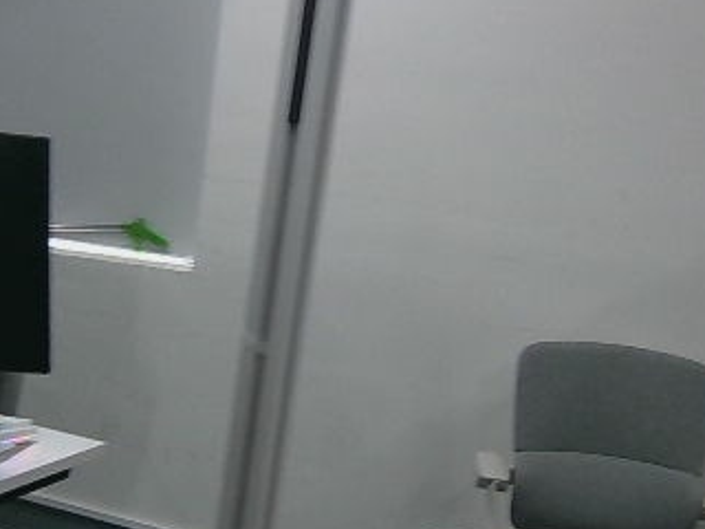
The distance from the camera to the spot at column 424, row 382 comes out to 267cm.
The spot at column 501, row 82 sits 255cm from the camera.
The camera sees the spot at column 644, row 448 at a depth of 241cm.
